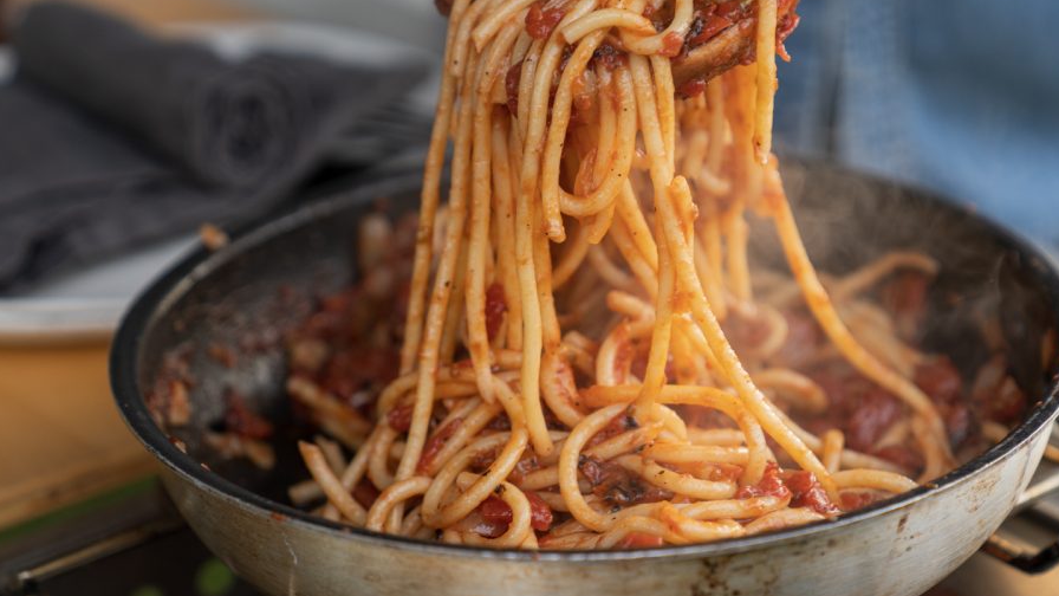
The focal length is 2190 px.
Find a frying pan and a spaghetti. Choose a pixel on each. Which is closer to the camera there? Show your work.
Frying pan: at (586, 583), depth ~ 56.0 cm
Spaghetti: at (612, 278), depth ~ 72.7 cm
Depths: 56.0 < 72.7
Answer: frying pan
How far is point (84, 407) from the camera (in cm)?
80.3
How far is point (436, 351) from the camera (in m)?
0.697
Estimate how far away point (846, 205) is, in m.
0.778
